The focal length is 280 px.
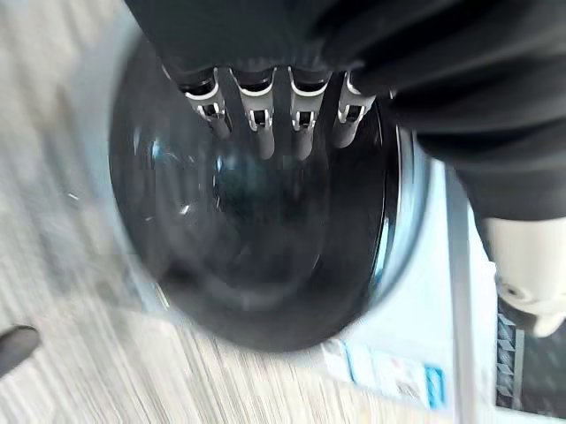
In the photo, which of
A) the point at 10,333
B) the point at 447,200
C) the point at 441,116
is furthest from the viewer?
the point at 10,333

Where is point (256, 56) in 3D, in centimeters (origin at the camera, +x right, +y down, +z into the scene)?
(-0.9, -4.7, 7.6)

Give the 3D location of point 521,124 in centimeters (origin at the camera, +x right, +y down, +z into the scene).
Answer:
(4.3, -1.9, 5.1)

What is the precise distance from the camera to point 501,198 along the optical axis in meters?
0.064

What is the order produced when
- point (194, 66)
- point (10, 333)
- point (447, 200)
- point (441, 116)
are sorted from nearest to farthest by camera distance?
point (441, 116), point (194, 66), point (447, 200), point (10, 333)

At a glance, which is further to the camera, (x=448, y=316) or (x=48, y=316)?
(x=48, y=316)

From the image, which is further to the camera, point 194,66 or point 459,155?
point 194,66

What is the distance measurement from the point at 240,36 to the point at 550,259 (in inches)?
4.09

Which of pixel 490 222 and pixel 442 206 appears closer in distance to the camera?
pixel 490 222

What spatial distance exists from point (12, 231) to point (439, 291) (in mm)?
819

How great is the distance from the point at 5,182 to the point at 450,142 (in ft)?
2.710

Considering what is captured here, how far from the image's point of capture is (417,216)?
244 millimetres

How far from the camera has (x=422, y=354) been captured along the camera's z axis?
298 millimetres

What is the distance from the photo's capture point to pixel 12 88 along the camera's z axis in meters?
0.539

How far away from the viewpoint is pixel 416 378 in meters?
0.311

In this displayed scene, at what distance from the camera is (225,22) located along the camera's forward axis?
68mm

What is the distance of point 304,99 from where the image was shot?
0.424 ft

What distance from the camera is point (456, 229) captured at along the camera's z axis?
239mm

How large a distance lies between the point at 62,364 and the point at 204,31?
90.1cm

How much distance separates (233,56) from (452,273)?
259 mm

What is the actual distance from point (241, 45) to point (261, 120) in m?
0.079

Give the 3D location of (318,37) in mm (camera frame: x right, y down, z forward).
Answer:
(7, -44, 64)

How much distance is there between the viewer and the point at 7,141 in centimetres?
56.9
